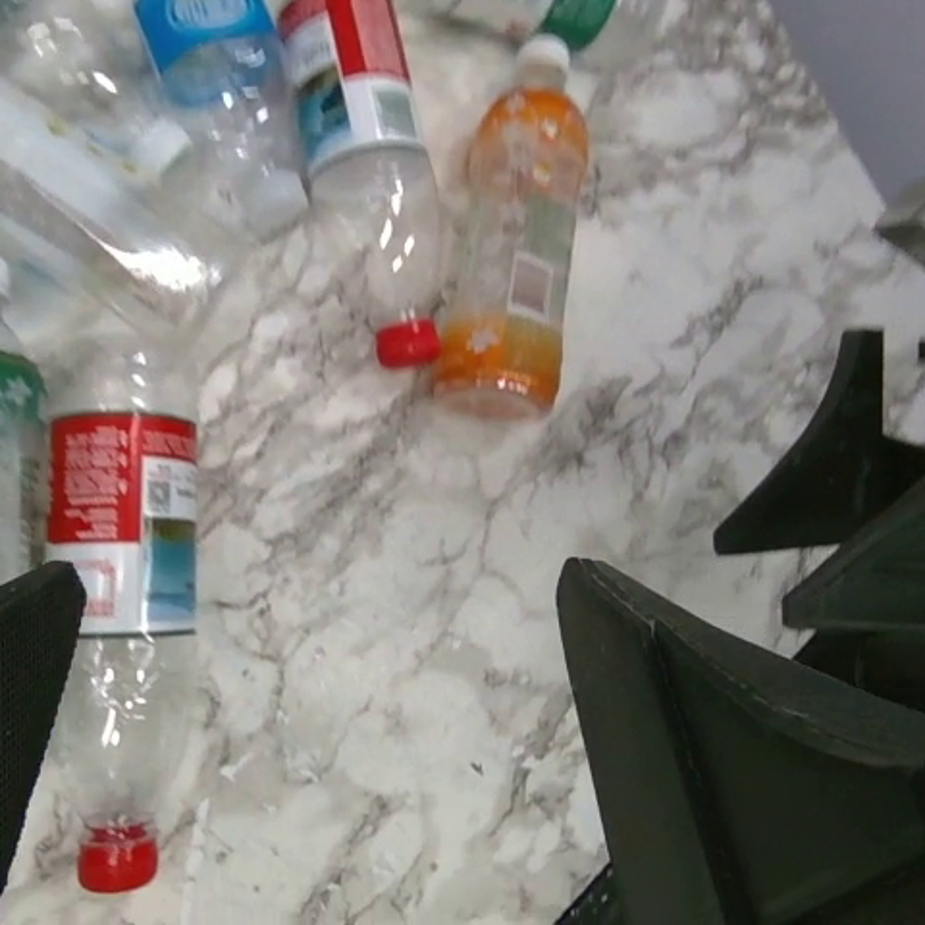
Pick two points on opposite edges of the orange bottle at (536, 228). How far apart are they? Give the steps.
Real span ~ 5.5 cm
Endpoints: (468, 219), (573, 233)
Span in the image = sqrt((573 - 468)**2 + (233 - 219)**2) = 106 px
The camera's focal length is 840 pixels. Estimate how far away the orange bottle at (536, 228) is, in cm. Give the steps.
Distance from the camera = focal length * real span / span in the image = 840 * 5.5 / 106 = 43.6 cm
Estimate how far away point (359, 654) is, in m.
0.425
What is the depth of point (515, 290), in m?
0.420
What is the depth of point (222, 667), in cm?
40.0
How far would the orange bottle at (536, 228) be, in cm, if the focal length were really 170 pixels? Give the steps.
Distance from the camera = focal length * real span / span in the image = 170 * 5.5 / 106 = 8.8 cm
